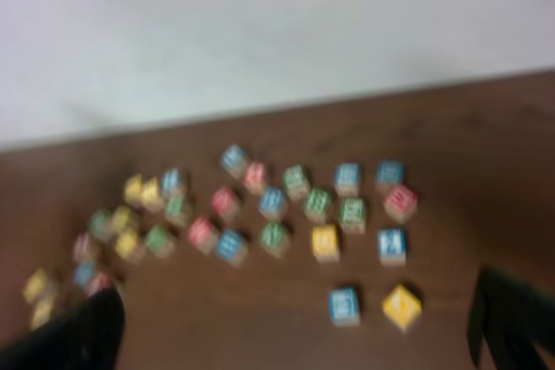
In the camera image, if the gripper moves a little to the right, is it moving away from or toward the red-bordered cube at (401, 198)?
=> Toward.
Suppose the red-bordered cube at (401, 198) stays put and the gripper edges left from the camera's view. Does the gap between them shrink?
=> No.
